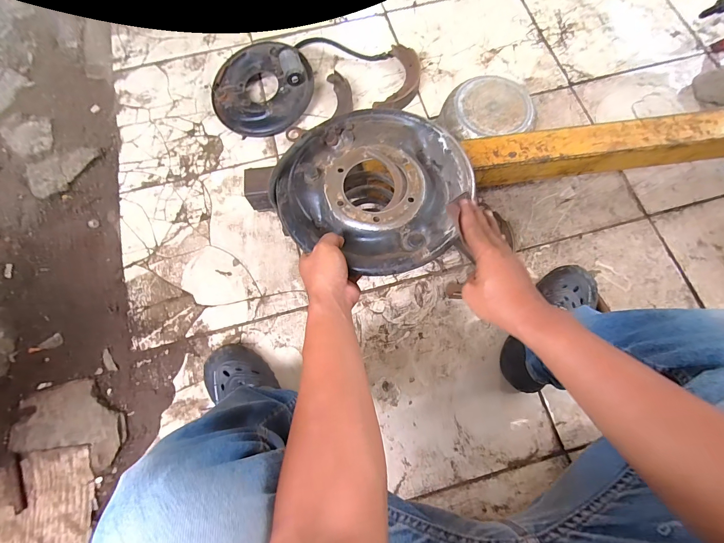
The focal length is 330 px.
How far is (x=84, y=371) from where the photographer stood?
0.706 m

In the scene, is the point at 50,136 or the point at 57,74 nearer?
the point at 50,136

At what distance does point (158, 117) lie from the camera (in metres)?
0.876

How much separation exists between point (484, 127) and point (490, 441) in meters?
0.637

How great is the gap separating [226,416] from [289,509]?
0.185m

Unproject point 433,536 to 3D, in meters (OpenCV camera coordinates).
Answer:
(0.065, 0.243, 0.306)

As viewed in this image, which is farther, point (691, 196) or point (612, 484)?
point (691, 196)

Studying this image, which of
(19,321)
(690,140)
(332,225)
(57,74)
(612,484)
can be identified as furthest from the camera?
(57,74)

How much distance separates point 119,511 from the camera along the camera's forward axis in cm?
21.9

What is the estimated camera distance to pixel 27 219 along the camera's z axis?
2.583ft

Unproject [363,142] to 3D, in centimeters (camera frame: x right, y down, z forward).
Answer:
(0.3, -19.4, 50.3)

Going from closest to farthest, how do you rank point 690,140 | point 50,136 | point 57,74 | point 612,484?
point 612,484
point 690,140
point 50,136
point 57,74

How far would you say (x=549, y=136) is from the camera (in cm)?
64.7

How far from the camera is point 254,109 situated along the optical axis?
83.7 cm

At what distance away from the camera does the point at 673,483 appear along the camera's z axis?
0.239 metres

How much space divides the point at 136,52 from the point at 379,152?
0.906 m

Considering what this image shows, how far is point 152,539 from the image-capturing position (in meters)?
0.203

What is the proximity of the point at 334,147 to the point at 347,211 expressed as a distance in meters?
0.110

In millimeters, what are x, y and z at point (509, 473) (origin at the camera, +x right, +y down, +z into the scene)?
(276, 378, 624)

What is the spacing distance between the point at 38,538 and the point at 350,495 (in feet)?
2.384

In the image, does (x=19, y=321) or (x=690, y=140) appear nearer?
(x=690, y=140)

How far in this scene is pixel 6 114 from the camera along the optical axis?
2.870 feet

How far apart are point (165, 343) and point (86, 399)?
170mm
